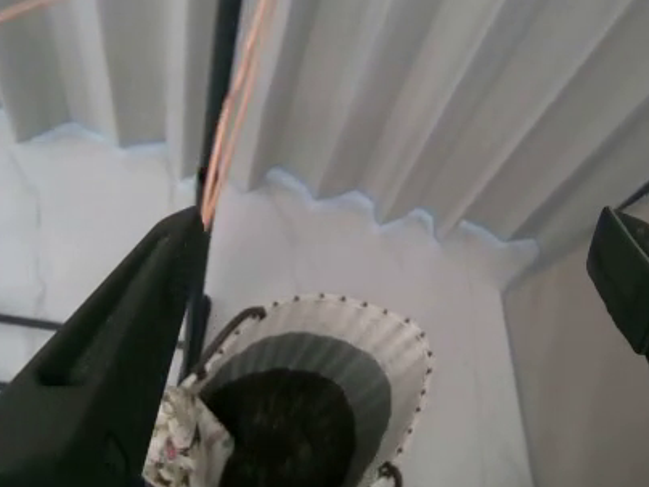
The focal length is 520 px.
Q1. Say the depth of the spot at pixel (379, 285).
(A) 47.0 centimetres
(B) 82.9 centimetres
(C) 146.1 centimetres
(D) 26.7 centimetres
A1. C

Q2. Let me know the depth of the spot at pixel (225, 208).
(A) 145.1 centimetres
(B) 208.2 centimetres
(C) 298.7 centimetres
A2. A

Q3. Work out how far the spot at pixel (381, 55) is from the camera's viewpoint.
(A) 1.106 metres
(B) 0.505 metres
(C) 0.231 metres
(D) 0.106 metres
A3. A

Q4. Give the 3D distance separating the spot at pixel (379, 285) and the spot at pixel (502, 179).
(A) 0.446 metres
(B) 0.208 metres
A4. A

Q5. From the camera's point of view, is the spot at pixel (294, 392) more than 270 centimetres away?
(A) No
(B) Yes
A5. A

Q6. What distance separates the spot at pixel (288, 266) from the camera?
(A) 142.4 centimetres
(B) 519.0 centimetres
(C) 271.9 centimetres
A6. A

